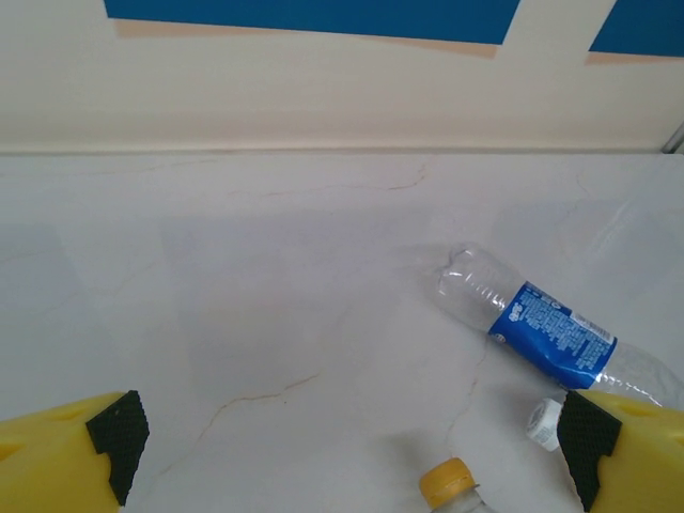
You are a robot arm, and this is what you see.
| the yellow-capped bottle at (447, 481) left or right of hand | right |
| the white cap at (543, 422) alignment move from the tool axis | 12.5cm to the right / 13.8cm down |
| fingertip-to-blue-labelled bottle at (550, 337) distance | 26.0cm |
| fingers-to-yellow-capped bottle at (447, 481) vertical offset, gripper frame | 13.9cm down |
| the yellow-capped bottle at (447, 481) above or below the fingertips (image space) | below |
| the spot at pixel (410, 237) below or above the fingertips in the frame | above |
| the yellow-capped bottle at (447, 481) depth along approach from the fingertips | 8.4cm |
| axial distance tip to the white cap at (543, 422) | 12.4cm |
